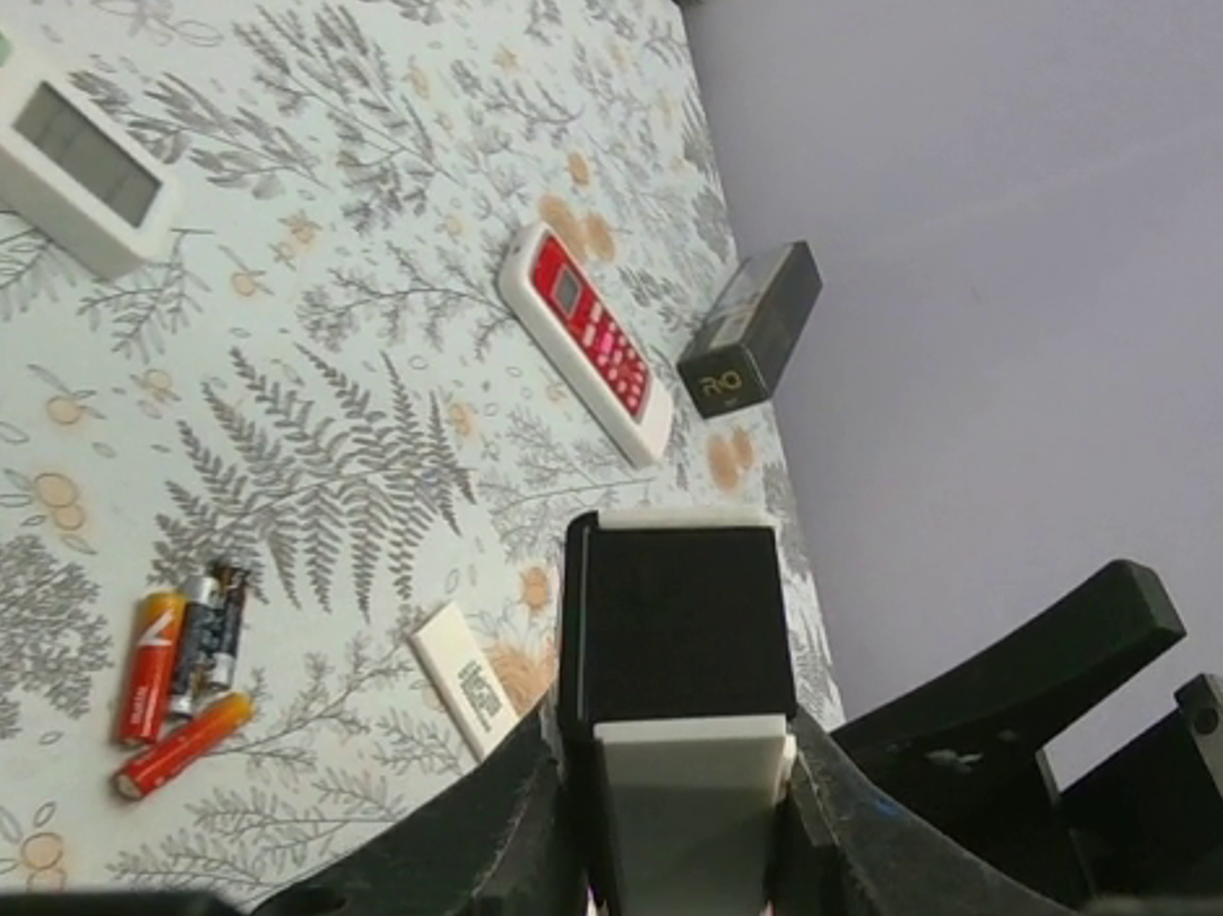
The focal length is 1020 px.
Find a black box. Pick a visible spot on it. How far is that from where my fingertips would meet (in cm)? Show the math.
Where the fingertips would meet: pixel (683, 721), depth: about 14.9 cm
Black box: pixel (740, 352), depth: about 61.0 cm
Ahead = object depth - fingertip depth = 61.0 - 14.9 = 46.1 cm
Right of the fingertips: about 3.0 cm
Down from the fingertips: about -16.4 cm
Straight-line distance = sqrt(ahead^2 + right^2 + down^2) = sqrt(46.1^2 + 3.0^2 + (-16.4)^2) = 49.0 cm
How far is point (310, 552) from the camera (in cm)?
34.8
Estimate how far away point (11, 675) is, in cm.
25.5
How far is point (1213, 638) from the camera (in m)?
0.684
